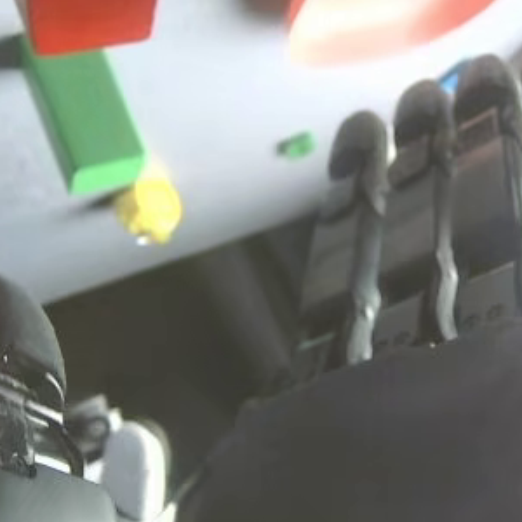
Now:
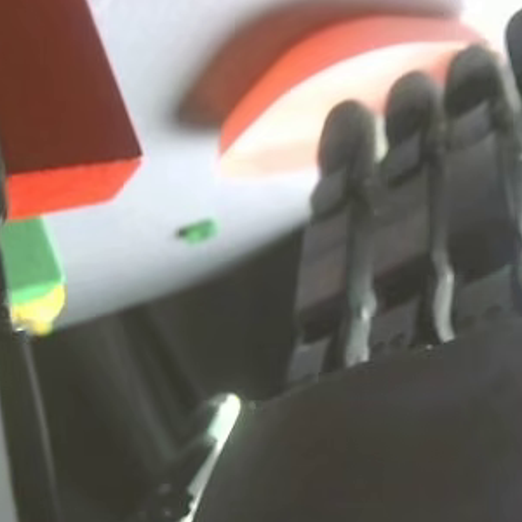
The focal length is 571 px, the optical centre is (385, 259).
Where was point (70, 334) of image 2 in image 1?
[197, 260]
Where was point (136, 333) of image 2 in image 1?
[257, 258]
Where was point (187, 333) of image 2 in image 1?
[302, 258]
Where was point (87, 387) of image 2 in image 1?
[218, 307]
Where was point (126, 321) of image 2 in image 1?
[248, 248]
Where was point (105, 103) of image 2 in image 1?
out of view
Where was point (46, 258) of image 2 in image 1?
[130, 138]
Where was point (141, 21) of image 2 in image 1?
out of view
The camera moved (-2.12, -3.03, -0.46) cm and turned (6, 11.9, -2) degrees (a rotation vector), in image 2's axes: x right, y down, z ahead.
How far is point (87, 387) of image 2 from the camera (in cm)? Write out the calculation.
Same point in image 1: (218, 307)
Lens distortion: small
Corrected for the turn = (218, 307) rotated by (-6, -11.9, 2) degrees = (72, 367)
Disparity in y = 367 - 387 = -20 px
Pixels from centre = 367 - 259 = 108 px
Depth = (focal length * move down - pixels from centre * move ahead) / disparity = (571 * (-3.03) - 108 * (-0.46)) / (-20) = (-1730.13 - (-49.68)) / (-20) = -1680.45 / (-20) = 84.0 cm
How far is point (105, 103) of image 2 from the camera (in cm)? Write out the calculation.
Same point in image 1: out of view, so can't triangulate
Estimated depth ≈ 12.5 cm
